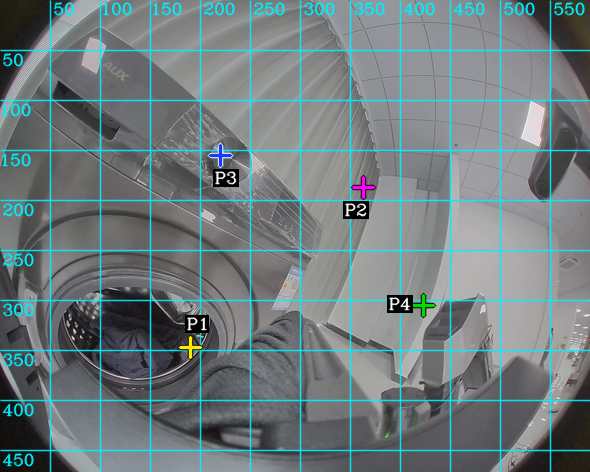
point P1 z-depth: 36 centimeters
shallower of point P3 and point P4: point P3
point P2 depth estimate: 207 centimeters
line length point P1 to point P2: 235 centimeters
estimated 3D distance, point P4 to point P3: 219 centimeters
